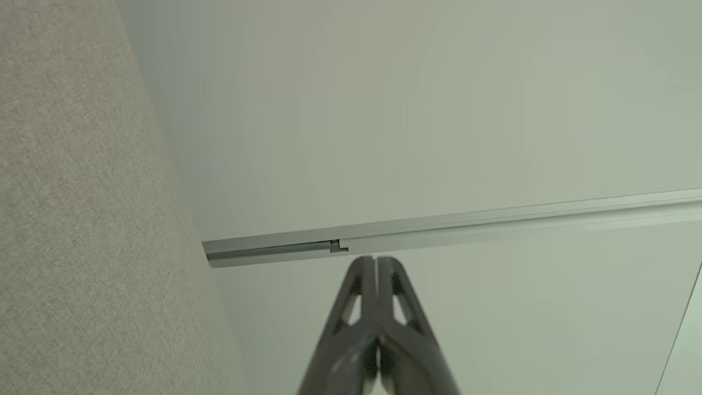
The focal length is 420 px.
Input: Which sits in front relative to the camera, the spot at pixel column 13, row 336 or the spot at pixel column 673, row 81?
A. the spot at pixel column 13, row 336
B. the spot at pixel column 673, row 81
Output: A
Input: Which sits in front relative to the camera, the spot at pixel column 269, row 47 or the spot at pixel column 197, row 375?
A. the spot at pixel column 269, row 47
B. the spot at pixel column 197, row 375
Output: B
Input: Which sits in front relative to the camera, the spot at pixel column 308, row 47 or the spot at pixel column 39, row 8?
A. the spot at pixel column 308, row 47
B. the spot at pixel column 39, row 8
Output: B
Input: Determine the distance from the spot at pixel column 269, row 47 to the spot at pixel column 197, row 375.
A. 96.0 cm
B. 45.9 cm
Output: B
